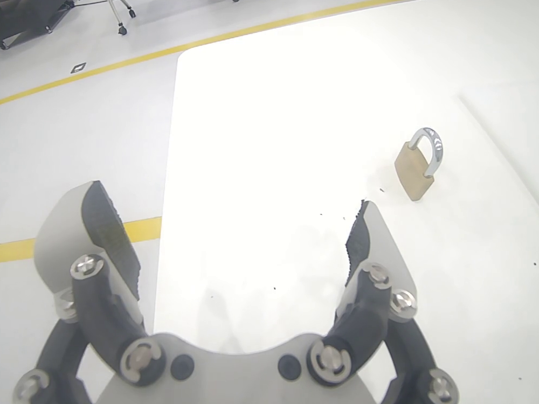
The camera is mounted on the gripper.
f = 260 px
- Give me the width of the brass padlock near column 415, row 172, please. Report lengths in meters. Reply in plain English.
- The true width of the brass padlock near column 415, row 172 is 0.036 meters.
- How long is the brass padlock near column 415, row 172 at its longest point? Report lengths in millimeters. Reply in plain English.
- In real life, the brass padlock near column 415, row 172 is about 56 millimeters long.
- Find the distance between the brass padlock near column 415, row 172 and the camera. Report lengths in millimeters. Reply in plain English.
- Along the camera's viewing axis, the brass padlock near column 415, row 172 is 216 millimeters out.
